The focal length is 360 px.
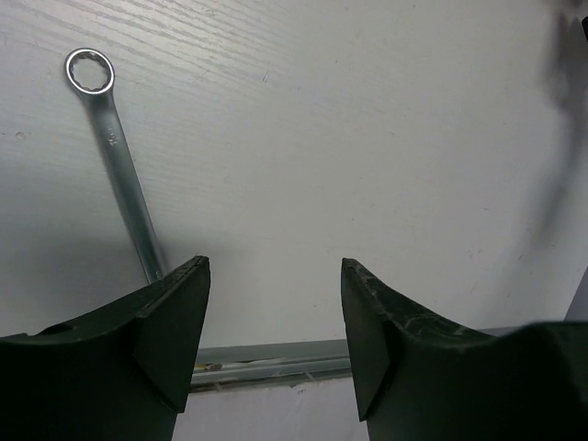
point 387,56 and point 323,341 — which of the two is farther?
point 323,341

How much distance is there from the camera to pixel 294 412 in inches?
13.56

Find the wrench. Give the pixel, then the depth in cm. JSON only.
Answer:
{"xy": [115, 152], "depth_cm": 20.6}

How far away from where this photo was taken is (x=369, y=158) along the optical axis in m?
0.301

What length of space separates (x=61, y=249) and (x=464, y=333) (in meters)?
0.216

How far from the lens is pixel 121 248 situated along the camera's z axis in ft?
0.740

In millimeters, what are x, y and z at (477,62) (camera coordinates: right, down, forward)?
(175, -149, 329)

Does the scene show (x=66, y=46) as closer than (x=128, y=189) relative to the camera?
Yes

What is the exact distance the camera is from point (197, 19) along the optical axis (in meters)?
0.208

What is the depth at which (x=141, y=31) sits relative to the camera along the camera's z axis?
0.196 meters

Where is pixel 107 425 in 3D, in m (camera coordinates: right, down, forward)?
(-0.036, 0.041, 0.072)

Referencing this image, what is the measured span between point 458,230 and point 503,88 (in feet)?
0.490

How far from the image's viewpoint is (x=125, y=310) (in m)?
0.089

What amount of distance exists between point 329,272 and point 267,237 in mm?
74

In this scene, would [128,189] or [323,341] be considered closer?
[128,189]

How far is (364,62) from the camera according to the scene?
0.270 m

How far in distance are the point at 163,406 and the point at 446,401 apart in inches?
2.92

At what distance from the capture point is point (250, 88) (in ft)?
0.771
